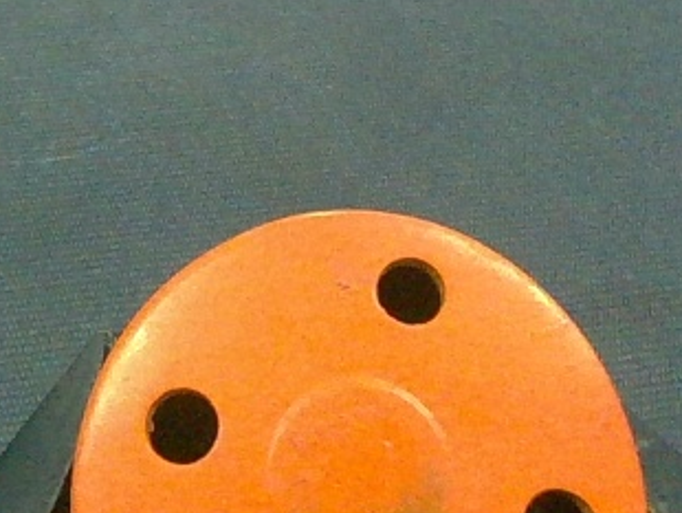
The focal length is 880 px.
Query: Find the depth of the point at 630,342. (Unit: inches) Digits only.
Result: 10.6
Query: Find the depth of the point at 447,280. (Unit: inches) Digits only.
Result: 3.0
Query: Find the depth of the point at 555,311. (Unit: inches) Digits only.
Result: 3.2
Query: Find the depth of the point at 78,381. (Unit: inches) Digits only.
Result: 3.5
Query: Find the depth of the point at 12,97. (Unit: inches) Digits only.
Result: 11.2
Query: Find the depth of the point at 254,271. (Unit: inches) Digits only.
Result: 3.0
